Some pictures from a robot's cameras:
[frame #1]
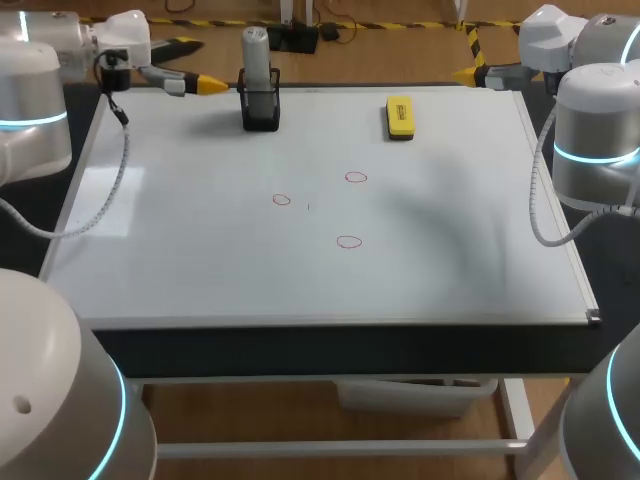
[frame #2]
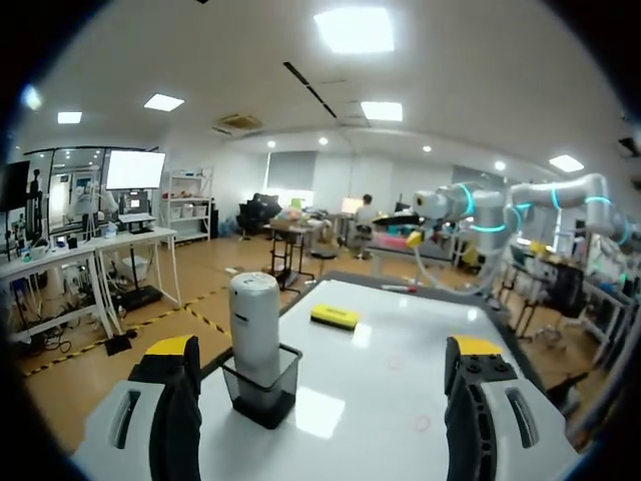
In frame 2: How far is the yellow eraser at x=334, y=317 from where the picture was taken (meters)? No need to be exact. The yellow eraser at x=334, y=317 is at a depth of 0.5 meters.
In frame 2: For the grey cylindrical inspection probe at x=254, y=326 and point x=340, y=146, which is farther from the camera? Between the grey cylindrical inspection probe at x=254, y=326 and point x=340, y=146, the one lying at greater depth is point x=340, y=146.
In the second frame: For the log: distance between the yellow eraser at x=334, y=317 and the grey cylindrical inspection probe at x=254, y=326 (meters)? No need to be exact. The straight-line distance between the yellow eraser at x=334, y=317 and the grey cylindrical inspection probe at x=254, y=326 is 0.3 meters.
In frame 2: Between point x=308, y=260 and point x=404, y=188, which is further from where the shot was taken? Of the pair point x=404, y=188 and point x=308, y=260, the one farther out is point x=404, y=188.
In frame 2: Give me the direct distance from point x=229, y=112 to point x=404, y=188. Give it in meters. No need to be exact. In the real scene, point x=229, y=112 and point x=404, y=188 are separated by 4.1 meters, point to point.
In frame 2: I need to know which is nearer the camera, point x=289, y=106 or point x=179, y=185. Comparing point x=289, y=106 and point x=179, y=185, the smaller distance from the camera belongs to point x=289, y=106.
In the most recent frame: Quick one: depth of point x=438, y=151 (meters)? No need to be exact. The depth of point x=438, y=151 is 3.8 meters.
